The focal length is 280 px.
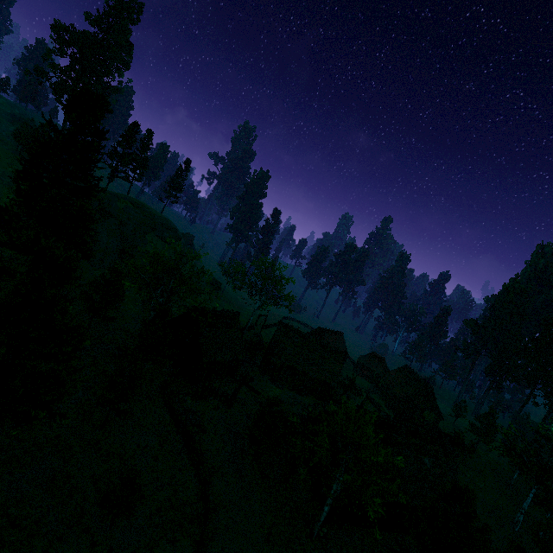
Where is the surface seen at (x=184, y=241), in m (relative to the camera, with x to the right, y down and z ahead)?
(-26.42, -10.05, 79.38)

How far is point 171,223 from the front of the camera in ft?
233

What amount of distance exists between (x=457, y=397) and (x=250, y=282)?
66776 millimetres

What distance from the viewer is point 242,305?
79062 mm

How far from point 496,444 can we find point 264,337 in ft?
183

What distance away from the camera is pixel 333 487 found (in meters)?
20.3

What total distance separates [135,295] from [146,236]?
832 inches

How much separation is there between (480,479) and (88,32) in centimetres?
11230

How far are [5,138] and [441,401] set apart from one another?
433ft

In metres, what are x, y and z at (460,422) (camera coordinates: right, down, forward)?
(44.12, 34.82, 66.12)

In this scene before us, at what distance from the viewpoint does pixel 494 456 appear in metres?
52.3

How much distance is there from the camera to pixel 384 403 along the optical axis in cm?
5675

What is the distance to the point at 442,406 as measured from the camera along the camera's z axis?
235 feet

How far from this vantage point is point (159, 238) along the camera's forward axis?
67.4m

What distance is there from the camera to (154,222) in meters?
64.9

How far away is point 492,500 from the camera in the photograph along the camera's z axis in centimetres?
3781

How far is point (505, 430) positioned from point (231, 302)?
190 ft

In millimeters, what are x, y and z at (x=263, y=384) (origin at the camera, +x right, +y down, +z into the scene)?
(-1954, 15822, 40344)
